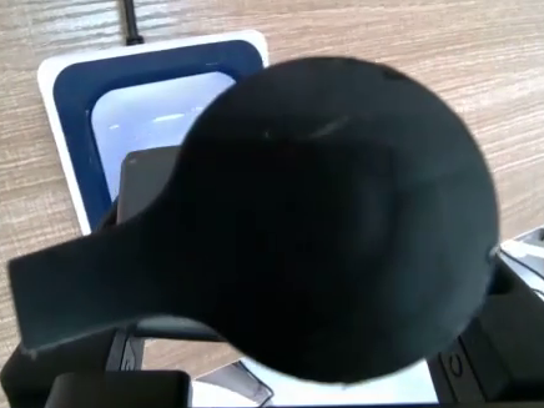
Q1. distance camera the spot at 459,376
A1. 0.086 meters.

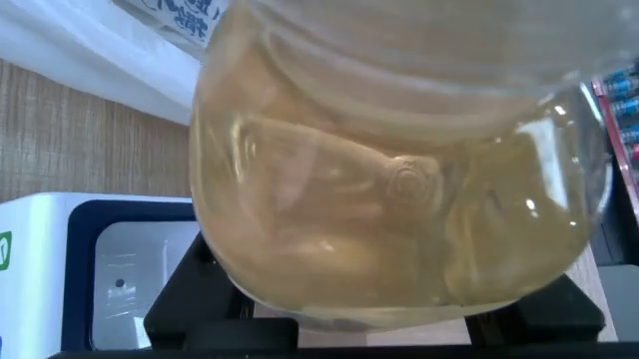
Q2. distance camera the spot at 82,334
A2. 0.179 meters.

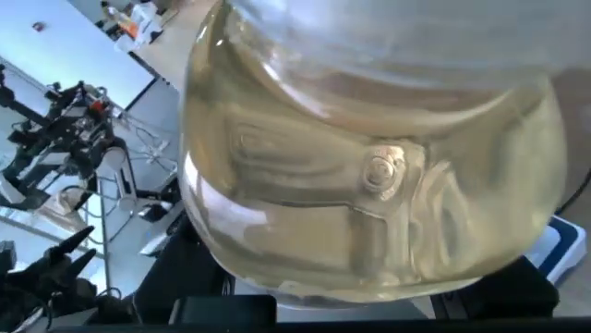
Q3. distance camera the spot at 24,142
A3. 1.350 meters.

